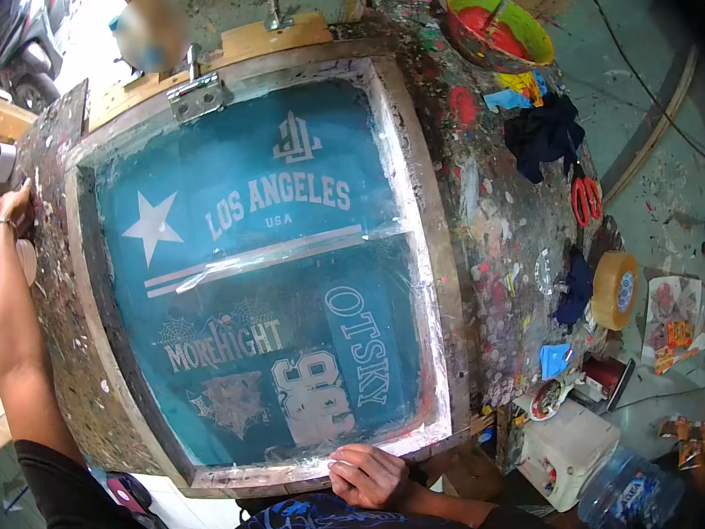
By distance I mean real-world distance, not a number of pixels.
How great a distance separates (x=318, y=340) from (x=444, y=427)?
0.225m

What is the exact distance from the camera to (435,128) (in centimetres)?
32.3

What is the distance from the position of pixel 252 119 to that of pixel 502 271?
382 mm

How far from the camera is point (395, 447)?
32.4 centimetres

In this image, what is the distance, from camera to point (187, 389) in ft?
0.965

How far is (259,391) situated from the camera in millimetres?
310

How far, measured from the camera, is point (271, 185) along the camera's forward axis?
0.298 m

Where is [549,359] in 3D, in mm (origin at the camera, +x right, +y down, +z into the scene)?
(336, 155, 365)

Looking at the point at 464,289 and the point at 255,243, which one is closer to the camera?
the point at 255,243

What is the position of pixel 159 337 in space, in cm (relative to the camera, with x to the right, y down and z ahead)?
(-24.5, 9.2, 28.4)

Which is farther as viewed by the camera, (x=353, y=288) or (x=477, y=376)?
(x=477, y=376)

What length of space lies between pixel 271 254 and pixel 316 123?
0.163m

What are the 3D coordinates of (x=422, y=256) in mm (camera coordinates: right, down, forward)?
(79, -9, 305)

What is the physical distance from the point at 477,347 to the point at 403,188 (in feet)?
0.781

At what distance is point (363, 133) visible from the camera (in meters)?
0.309

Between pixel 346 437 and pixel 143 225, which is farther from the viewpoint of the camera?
pixel 346 437

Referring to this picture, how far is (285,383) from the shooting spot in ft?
1.036

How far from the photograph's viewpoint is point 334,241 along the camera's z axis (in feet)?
1.021

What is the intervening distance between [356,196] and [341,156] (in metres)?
0.051

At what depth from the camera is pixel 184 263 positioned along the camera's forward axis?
286mm

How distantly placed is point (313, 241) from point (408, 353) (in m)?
0.183
